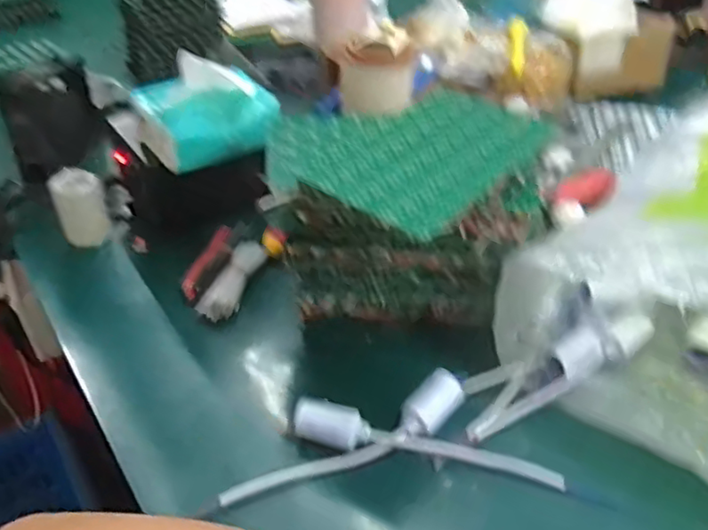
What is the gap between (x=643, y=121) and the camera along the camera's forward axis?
831 millimetres

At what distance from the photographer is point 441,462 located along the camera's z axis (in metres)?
0.439

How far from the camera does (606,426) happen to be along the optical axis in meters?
0.464

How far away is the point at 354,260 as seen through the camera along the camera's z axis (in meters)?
0.500

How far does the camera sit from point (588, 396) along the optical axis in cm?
48.3

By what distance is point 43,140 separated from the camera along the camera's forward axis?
28.95 inches

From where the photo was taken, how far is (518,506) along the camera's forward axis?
425 millimetres

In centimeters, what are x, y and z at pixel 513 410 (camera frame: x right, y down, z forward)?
(12.1, 11.0, 47.0)

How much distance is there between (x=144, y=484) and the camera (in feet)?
1.389

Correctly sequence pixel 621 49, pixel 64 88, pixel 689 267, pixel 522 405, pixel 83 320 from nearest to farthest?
pixel 689 267 < pixel 522 405 < pixel 83 320 < pixel 64 88 < pixel 621 49

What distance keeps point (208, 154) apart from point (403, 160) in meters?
0.222

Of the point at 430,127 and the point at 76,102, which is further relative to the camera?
the point at 76,102

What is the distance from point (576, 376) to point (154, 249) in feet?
1.370

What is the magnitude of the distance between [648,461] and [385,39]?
18.79 inches

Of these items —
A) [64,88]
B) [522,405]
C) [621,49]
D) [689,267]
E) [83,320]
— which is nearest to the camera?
[689,267]

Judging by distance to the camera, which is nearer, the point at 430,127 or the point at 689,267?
the point at 689,267

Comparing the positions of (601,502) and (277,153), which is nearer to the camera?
(601,502)

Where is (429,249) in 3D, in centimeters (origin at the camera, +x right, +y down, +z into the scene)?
(6.0, -1.2, 49.3)

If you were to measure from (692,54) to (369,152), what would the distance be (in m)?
0.863

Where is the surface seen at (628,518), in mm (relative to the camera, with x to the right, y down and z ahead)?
(183, 169, 414)

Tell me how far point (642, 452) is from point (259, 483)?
0.898ft

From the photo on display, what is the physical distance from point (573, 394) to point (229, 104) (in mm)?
394

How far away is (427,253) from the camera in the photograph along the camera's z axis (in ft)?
1.625
